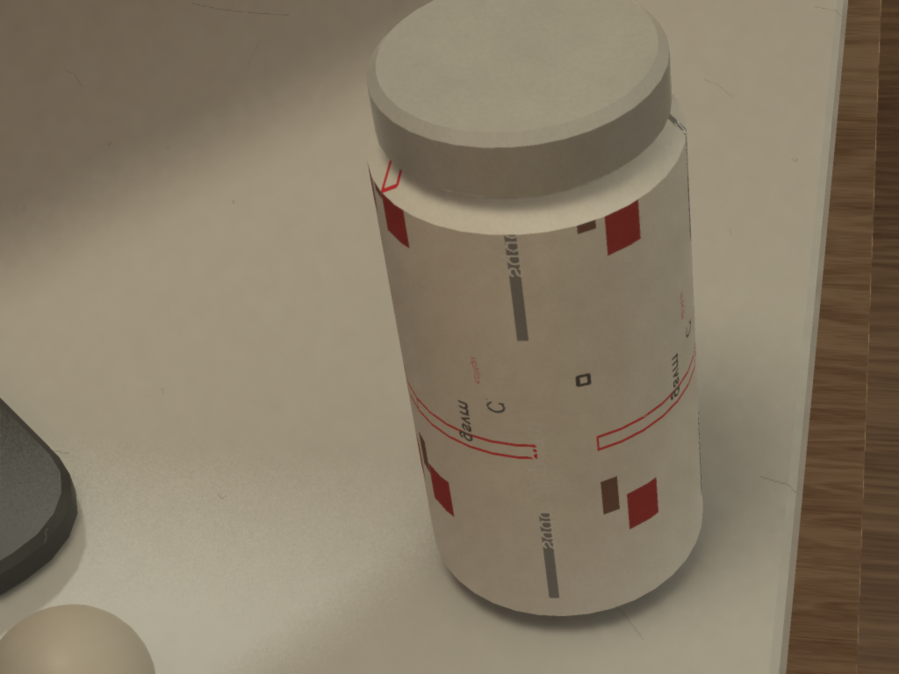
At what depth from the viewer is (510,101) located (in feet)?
1.14

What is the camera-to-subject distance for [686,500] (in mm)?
416

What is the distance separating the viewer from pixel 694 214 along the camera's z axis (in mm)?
533

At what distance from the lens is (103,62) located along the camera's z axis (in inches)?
24.96

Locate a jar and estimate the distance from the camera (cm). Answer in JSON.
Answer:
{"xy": [542, 293], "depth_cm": 35.8}

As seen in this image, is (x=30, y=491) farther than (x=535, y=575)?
Yes

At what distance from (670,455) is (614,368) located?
3.6 centimetres

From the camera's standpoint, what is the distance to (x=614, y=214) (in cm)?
35.1

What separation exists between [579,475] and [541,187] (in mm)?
73

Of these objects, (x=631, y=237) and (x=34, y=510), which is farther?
(x=34, y=510)

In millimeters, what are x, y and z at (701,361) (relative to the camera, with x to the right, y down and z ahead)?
(65, 6, 486)

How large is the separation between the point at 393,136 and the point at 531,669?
0.13 m

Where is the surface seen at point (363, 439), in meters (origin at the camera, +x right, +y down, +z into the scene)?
(-0.022, 0.026, 0.478)

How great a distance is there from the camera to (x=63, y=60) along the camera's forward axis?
2.093 ft

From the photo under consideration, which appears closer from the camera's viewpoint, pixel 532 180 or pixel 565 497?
pixel 532 180

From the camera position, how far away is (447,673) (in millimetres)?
417

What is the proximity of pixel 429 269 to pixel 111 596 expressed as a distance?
13.6cm

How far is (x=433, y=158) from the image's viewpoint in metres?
0.35
